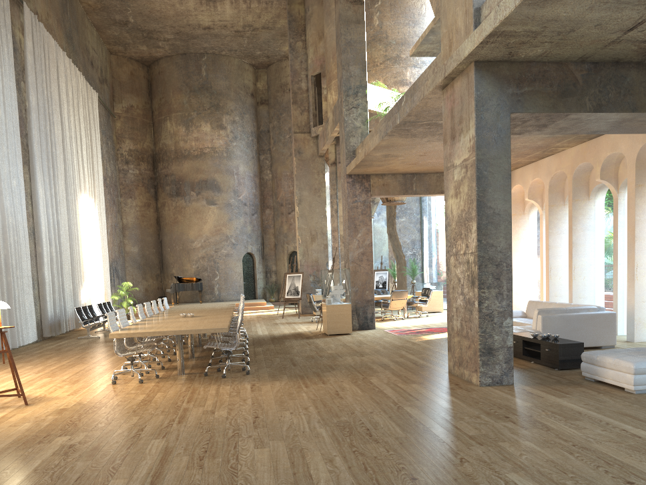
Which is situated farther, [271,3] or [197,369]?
[271,3]

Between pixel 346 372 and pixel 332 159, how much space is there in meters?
15.3

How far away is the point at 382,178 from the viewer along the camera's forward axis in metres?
14.9

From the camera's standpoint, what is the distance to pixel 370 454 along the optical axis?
4.50m

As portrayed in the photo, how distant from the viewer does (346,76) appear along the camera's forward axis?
1493 centimetres

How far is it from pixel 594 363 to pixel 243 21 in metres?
21.6

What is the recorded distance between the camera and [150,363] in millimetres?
10163

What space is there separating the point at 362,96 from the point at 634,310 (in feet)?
26.3

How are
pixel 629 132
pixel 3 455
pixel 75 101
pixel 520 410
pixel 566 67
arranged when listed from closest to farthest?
1. pixel 3 455
2. pixel 520 410
3. pixel 566 67
4. pixel 629 132
5. pixel 75 101

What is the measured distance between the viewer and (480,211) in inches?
280

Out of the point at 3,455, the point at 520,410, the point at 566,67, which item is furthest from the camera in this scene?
the point at 566,67

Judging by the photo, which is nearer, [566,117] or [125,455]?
[125,455]

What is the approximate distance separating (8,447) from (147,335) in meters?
2.94

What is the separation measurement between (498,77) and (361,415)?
14.1ft

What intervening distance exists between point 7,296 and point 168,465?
10.3 meters

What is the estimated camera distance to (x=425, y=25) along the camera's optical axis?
59.8ft

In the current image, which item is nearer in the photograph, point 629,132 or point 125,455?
point 125,455

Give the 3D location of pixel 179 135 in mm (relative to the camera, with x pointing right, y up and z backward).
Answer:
(-6579, 4794, -27851)

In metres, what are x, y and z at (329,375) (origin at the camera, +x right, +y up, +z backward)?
(0.09, -1.90, -8.26)

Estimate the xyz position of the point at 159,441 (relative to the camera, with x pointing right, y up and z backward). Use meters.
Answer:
(-1.49, -1.79, -5.14)

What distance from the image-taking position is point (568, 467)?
401 centimetres

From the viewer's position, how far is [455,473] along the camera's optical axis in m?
3.98

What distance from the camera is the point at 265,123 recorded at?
30.1m
